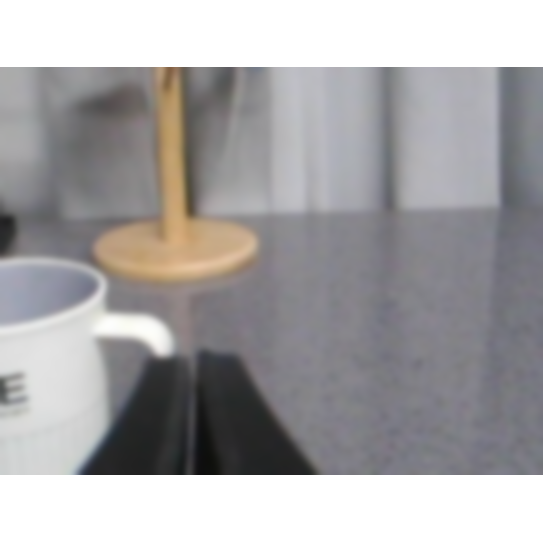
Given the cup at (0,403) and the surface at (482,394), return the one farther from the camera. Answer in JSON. {"result": "surface at (482,394)"}
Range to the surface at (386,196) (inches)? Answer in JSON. {"result_in": 32.0}
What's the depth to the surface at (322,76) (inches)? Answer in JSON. {"result_in": 30.1}
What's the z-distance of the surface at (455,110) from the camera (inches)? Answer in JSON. {"result_in": 30.4}
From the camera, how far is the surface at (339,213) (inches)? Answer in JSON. {"result_in": 30.7}
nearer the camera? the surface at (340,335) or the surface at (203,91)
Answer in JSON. {"result": "surface at (340,335)"}
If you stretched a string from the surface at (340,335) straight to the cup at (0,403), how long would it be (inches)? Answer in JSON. {"result_in": 10.7}
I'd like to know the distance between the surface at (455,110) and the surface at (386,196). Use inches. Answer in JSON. {"result_in": 4.0}
